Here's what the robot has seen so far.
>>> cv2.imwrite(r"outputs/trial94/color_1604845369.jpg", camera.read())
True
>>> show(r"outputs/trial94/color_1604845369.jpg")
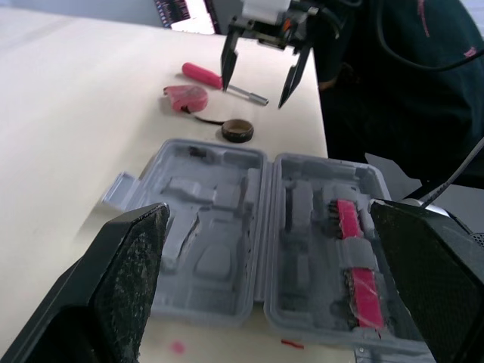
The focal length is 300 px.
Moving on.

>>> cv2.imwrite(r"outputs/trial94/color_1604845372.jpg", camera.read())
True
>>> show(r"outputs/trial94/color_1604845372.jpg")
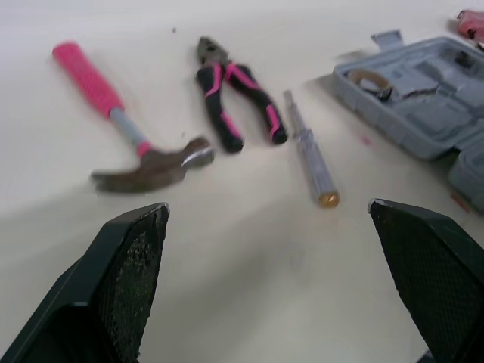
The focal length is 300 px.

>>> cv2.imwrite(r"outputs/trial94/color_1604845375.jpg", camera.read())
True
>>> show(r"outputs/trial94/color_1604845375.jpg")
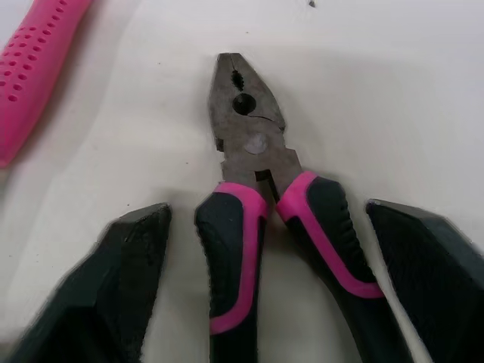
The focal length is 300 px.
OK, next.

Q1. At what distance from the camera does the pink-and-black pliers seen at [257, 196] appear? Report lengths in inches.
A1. Around 3.6 inches.

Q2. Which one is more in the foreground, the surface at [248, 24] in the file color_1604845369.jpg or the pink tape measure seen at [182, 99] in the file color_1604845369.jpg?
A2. The surface at [248, 24] in the file color_1604845369.jpg.

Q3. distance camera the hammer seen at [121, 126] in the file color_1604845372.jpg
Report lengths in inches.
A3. Around 7.7 inches.

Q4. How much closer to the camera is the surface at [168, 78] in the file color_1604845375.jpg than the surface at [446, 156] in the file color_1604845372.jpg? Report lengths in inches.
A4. 3.6 inches.

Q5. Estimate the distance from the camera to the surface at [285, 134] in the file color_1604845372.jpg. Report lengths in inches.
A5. Around 8.2 inches.

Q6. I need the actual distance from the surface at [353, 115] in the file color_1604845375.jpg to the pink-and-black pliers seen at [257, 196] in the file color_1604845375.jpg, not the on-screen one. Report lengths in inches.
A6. Around 2.5 inches.

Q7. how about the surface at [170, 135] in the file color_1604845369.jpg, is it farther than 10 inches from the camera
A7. Yes.

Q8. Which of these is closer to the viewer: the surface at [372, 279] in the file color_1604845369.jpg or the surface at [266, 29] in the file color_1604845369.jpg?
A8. The surface at [372, 279] in the file color_1604845369.jpg.

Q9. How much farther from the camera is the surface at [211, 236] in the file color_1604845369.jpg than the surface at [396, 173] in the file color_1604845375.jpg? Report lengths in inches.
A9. 5.3 inches.

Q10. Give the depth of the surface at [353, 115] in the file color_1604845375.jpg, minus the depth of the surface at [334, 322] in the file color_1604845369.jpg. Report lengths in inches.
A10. -2.9 inches.

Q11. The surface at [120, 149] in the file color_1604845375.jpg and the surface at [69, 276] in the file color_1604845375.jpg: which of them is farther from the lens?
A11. The surface at [120, 149] in the file color_1604845375.jpg.

